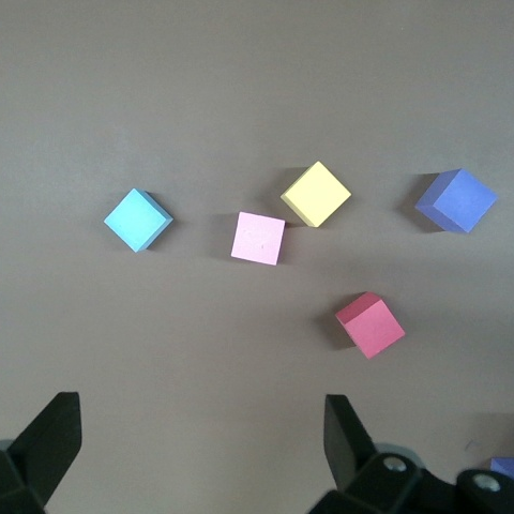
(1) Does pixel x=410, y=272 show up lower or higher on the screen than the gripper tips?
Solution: higher
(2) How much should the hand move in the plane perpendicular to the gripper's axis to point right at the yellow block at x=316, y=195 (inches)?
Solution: 4.8 right / 4.5 up
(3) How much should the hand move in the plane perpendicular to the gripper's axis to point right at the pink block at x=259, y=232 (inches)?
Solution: 2.0 right / 2.6 up
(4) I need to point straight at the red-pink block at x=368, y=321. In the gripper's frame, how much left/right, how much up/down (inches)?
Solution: 7.7 right / 2.0 down
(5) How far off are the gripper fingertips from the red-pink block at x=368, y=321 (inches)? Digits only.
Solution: 17.1
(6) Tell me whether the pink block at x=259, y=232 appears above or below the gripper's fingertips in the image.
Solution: above
